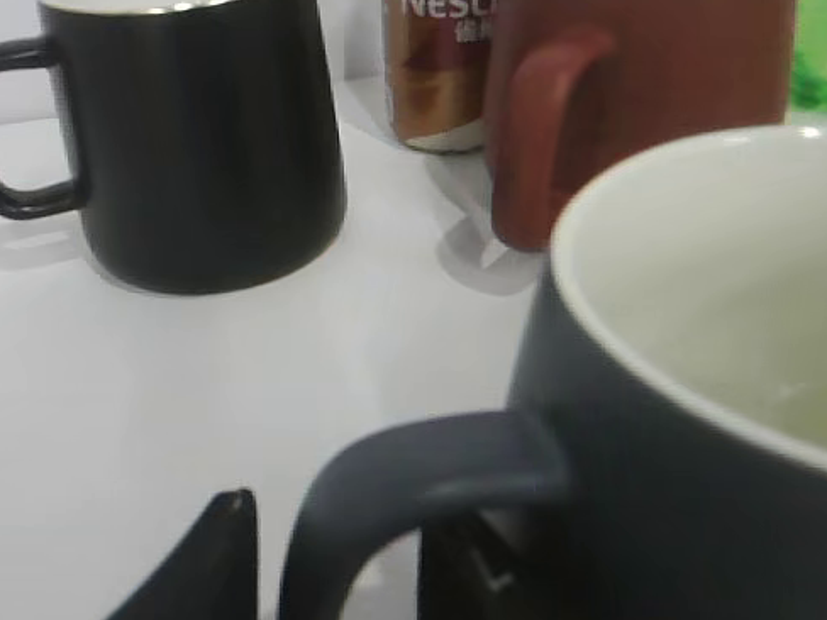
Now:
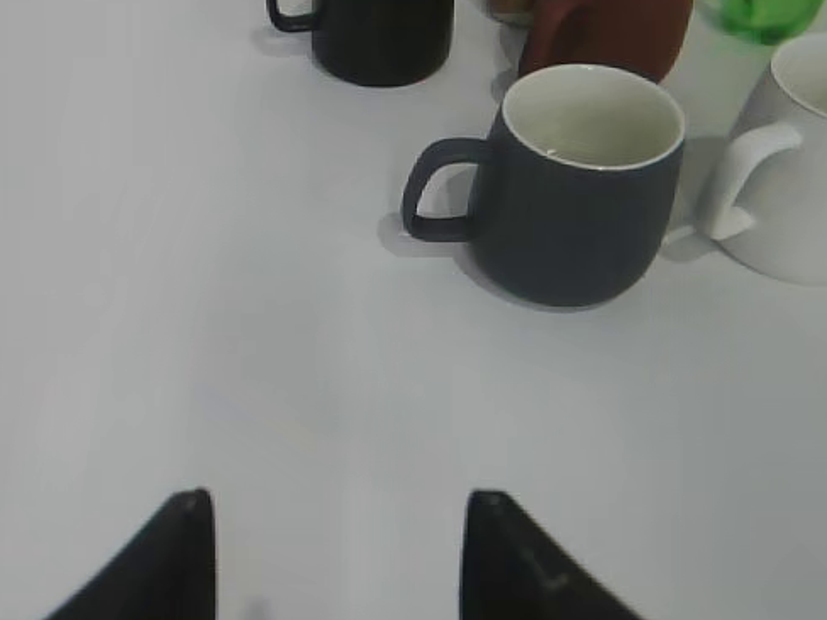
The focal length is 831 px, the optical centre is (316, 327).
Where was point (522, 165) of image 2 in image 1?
[753, 518]
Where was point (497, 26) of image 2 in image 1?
[419, 158]
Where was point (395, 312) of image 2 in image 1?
out of view
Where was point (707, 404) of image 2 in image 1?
out of view
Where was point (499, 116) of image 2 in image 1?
[553, 320]
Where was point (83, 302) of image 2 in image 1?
out of view
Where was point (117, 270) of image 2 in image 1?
out of view
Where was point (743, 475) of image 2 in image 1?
out of view
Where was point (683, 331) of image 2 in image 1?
out of view
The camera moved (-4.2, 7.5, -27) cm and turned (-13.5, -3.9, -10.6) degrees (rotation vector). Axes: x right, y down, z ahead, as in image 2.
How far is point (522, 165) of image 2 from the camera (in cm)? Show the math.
In image 1: (753, 518)
Lens distortion: small
Without the rotation = (753, 518) rotated by (13.5, 3.9, 10.6) degrees = (784, 405)
Parallax in x = 784 − 522 = 262 px
Pixels from centre = 784 − 316 = 468 px
Depth = (focal length × move right − pixels from centre × move ahead) ÷ parallax = (831 × (-4.2) − 468 × (-27)) ÷ 262 = (-3490.2 − (-12636)) ÷ 262 = 9145.8 ÷ 262 = 34.9 cm
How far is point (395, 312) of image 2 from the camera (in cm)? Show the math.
In image 1: out of view, so can't triangulate
Depth ≈ 38.9 cm
